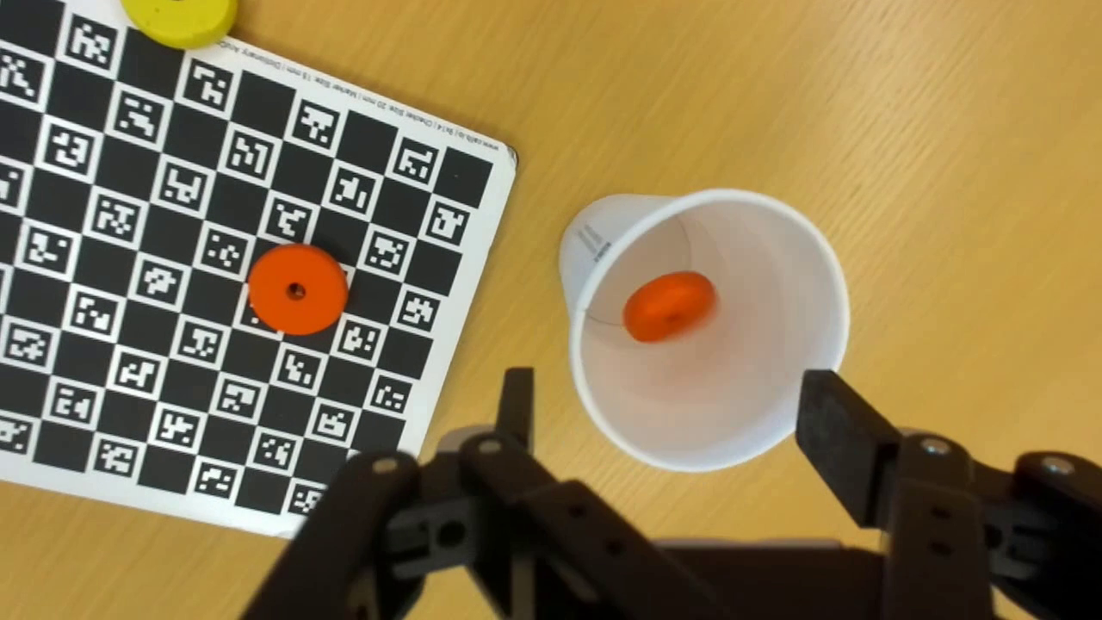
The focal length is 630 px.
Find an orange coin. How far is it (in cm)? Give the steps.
Position in the image: (669, 307)
Edge pixels: (623, 323), (715, 290)
Apparent size = sqrt((715 - 623)^2 + (323 - 290)^2) = 98 px
Actual size ≈ 4.2 cm
Depth = focal length * actual size / apparent size = 630 * 4.2 / 98 = 27.0 cm
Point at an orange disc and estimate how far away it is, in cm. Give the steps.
Position in the image: (310, 279)
Edge pixels: (248, 289), (348, 289)
Apparent size = 348 - 248 = 100 px
Actual size ≈ 3.8 cm
Depth = focal length * actual size / apparent size = 630 * 3.8 / 100 = 23.9 cm
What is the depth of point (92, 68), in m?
0.230
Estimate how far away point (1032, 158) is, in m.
0.304
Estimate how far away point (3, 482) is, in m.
0.283
